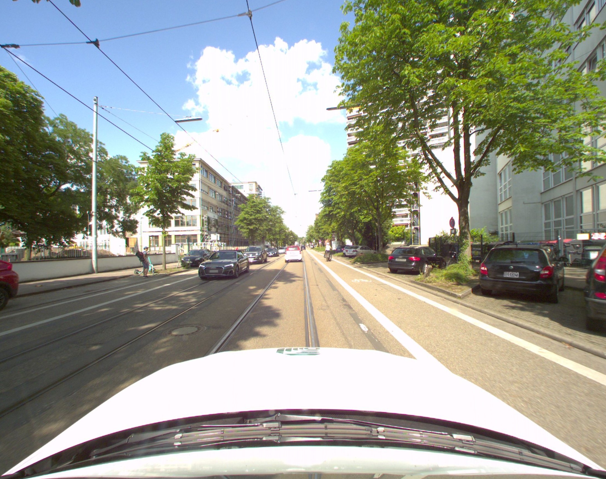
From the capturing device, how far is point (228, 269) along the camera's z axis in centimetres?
1266

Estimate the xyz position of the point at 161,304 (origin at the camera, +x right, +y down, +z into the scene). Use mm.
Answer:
(-3985, 1792, 7317)

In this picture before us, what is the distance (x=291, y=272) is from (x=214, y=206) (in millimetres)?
58949

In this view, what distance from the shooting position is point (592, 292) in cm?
428

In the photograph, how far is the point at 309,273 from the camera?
47.8ft

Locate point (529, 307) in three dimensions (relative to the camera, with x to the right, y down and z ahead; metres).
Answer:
(5.31, 1.57, 6.42)

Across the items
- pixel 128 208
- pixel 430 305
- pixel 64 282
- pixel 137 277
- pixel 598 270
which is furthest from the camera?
pixel 128 208

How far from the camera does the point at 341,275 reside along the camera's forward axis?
529 inches

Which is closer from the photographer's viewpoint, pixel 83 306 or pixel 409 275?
pixel 83 306

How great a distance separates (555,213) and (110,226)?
40.6 meters

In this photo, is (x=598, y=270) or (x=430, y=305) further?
(x=430, y=305)

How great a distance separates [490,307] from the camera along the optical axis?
6208 mm

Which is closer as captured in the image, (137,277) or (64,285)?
(64,285)

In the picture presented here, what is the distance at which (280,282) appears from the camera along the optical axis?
11.3 metres

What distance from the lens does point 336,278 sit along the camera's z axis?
40.6 feet

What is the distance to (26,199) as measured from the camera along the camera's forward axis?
20.0m

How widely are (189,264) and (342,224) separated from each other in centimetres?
2740

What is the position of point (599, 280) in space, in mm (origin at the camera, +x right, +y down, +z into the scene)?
(4570, 623, 4260)

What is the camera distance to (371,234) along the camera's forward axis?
45130 millimetres

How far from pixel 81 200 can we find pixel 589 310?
97.7 ft

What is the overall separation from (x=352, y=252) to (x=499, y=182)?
15518 mm

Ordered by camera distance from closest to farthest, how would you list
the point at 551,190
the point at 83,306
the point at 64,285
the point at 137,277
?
the point at 83,306, the point at 64,285, the point at 137,277, the point at 551,190

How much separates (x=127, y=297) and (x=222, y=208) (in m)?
64.4
